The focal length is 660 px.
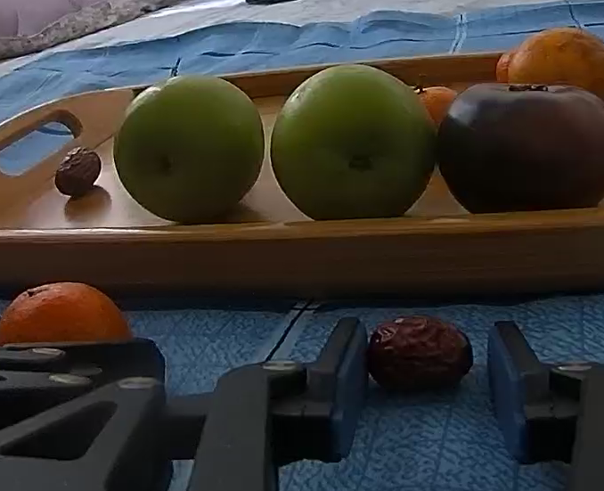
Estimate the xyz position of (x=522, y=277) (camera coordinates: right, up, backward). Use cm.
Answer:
(6.6, -1.0, -19.4)

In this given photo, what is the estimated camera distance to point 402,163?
216 millimetres

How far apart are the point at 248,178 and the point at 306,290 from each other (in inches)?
2.53

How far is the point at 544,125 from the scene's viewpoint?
0.196m

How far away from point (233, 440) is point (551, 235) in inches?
5.38

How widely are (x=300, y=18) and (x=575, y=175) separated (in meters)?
0.797

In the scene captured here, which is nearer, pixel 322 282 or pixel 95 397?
pixel 95 397

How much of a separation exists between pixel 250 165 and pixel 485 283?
106mm

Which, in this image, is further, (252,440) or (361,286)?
(361,286)

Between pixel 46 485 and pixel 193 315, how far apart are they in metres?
0.155

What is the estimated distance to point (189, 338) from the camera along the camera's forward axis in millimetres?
209

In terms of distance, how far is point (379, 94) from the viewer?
0.216 metres

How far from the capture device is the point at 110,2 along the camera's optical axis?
1.500 metres

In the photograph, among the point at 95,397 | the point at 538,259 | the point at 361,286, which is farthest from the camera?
the point at 361,286

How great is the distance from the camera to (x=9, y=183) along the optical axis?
34.4 cm

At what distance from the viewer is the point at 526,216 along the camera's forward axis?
18.9 centimetres

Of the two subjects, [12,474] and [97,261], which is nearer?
[12,474]

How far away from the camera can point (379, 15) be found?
2.143 ft

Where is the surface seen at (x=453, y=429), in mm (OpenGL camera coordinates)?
(33, -43, -146)

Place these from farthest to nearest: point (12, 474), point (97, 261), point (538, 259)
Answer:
point (97, 261) > point (538, 259) > point (12, 474)

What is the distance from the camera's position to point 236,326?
0.690ft

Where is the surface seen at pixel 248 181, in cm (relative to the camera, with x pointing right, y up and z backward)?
(-2.1, 2.5, -26.0)

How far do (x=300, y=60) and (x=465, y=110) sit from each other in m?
0.376
